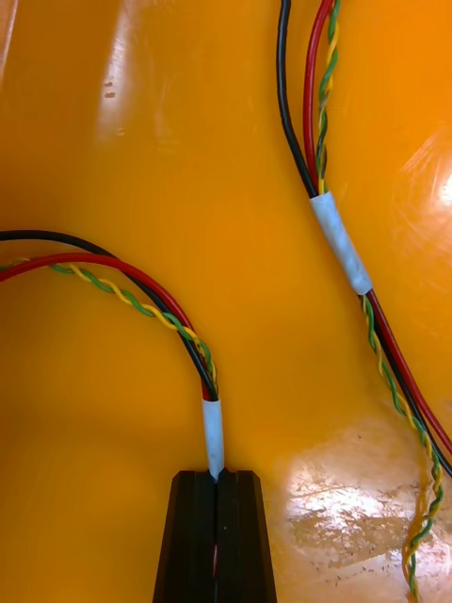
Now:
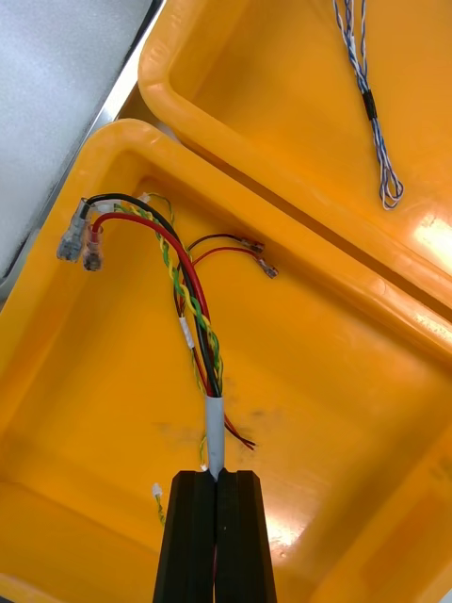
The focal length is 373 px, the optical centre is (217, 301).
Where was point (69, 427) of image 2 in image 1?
[52, 565]
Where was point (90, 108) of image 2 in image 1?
out of view
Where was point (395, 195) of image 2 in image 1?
out of view
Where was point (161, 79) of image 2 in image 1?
out of view
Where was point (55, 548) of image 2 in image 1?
out of view
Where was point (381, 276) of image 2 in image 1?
out of view
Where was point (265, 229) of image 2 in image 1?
out of view
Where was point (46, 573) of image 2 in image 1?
out of view
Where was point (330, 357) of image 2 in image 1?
out of view
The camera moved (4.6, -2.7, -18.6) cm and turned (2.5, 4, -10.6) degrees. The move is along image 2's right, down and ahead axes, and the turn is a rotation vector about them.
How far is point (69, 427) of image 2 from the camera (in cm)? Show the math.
Match in image 1: (52, 565)
Lens distortion: small
With the camera's turn undone = (52, 565) rotated by (-2.5, -4, 10.6) degrees = (-37, 561)
Disparity in y = 561 − 427 = 134 px
Pixels from centre = 561 − 301 = 260 px
Depth = (focal length × move down − pixels from centre × move ahead) / disparity = (373 × (-2.7) − 260 × (-18.6)) / 134 = (-1007.1 − (-4836)) / 134 = 3828.9 / 134 = 28.6 cm
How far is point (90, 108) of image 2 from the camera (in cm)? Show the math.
Match in image 1: out of view, so can't triangulate
Depth ≈ 23.8 cm
